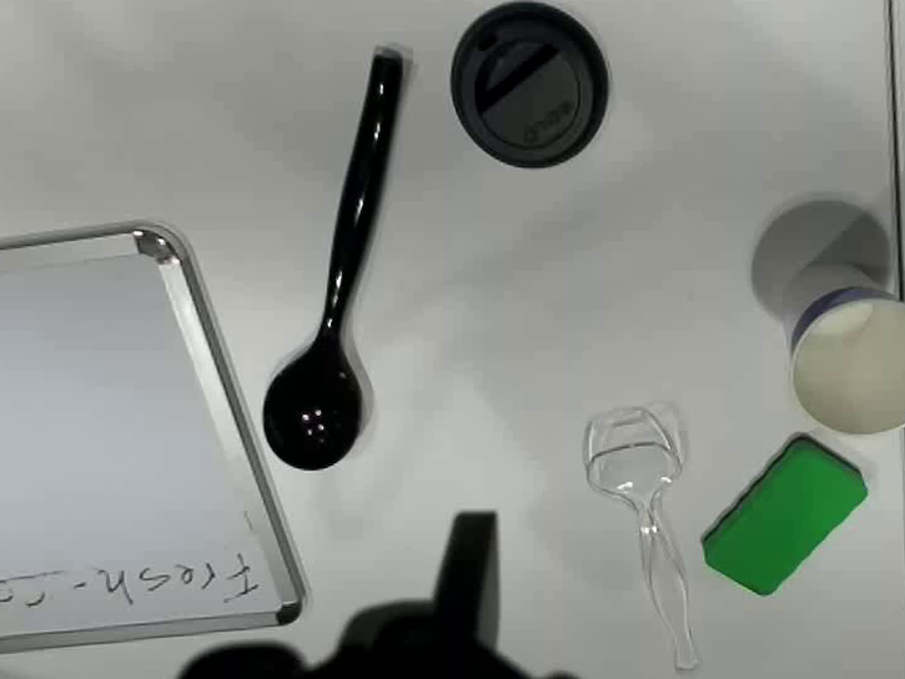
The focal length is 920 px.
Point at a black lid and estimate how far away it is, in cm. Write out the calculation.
Position in the image: (528, 84)
Edge pixels: (451, 85), (607, 85)
Size in the image = 607 - 451 = 156 px
Real size ≈ 8.1 cm
Depth = focal length * real size / size in the image = 920 * 8.1 / 156 = 47.8 cm
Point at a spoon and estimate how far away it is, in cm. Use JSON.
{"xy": [352, 234], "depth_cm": 51.4}
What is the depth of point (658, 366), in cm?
56.0
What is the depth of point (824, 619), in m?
0.649
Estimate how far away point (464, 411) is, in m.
0.575
